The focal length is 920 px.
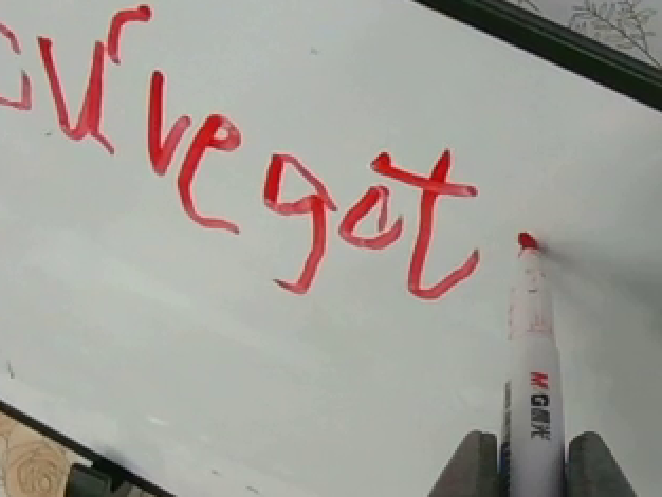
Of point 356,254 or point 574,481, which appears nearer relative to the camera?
point 574,481

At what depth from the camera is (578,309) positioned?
191 mm

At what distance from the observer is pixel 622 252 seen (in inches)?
6.99

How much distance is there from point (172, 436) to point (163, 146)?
10.8 centimetres

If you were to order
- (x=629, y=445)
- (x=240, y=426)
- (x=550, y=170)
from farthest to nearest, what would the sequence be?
(x=240, y=426) > (x=629, y=445) > (x=550, y=170)

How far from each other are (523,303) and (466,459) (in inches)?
1.98

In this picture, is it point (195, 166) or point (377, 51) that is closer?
point (377, 51)

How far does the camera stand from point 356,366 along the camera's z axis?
0.24 m

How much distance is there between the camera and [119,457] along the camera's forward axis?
325mm

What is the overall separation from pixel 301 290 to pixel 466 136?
0.07 meters

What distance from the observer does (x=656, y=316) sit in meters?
0.18

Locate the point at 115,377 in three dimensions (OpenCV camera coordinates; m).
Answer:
(-0.064, 0.040, 0.298)

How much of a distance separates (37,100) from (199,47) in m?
0.06

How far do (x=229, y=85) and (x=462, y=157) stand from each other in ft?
0.18

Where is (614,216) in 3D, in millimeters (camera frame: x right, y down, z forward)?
(55, -7, 175)

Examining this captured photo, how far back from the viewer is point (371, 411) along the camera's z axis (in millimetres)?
244

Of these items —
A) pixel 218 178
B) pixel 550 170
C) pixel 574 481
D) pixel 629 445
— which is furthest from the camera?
pixel 218 178

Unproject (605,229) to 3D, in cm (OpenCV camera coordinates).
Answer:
(5.4, -0.4, 17.7)

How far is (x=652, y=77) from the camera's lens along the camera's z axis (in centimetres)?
15.8

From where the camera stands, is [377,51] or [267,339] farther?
[267,339]

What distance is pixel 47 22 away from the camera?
23.0 centimetres

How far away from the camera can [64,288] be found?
0.934 feet

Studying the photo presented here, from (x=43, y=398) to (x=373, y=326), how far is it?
0.15 meters
